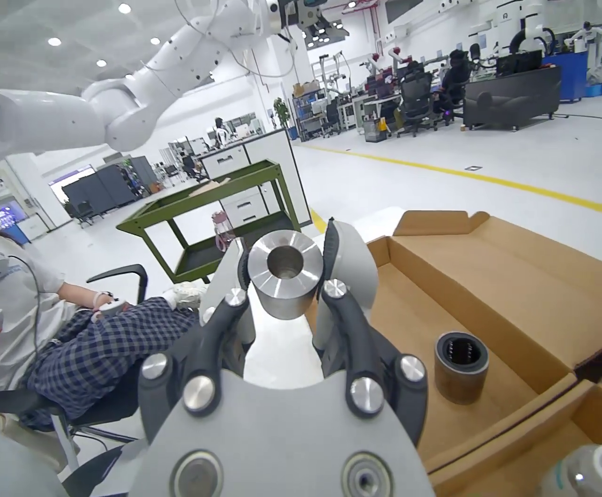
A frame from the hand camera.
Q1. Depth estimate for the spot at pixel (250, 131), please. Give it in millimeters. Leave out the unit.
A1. 5852

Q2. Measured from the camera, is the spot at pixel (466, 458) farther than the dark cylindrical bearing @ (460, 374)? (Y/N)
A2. N

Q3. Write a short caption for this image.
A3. A gripper holding a hollow metal part in a busy robotics lab.

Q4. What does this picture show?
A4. A robot gripper holds a metal cylinder with a hole in it beside an open cardboard box, in a large bright workspace with a seated person, a green cart and other robot arms.

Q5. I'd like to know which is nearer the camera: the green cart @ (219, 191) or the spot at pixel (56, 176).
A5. green cart @ (219, 191)

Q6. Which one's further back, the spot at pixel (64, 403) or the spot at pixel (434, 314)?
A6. spot at pixel (64, 403)

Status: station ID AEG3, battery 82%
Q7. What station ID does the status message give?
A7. AEG3

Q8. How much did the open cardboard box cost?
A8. The photo can't show what the box cost.

